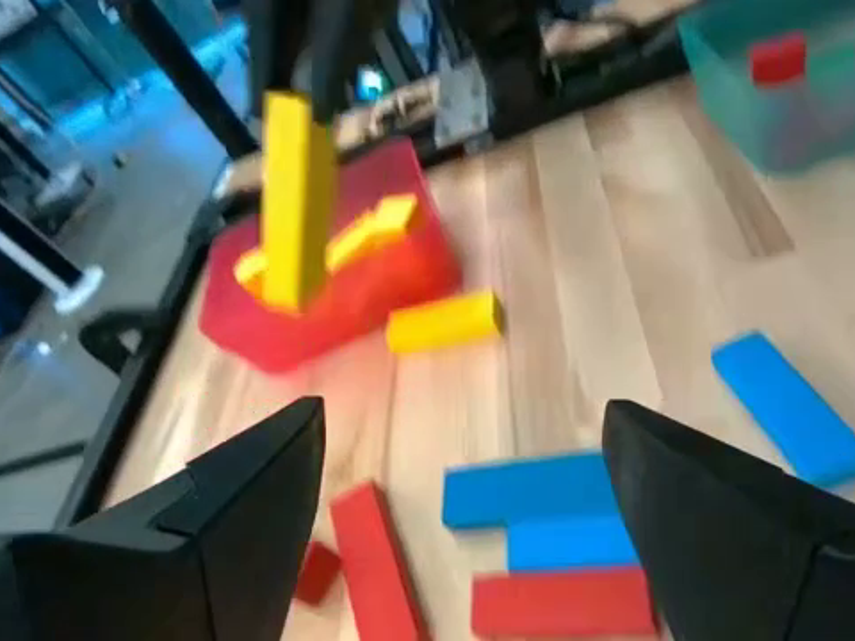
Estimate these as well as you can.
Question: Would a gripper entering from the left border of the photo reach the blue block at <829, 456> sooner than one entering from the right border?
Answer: no

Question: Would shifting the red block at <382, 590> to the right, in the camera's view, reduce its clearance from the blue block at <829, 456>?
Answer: yes

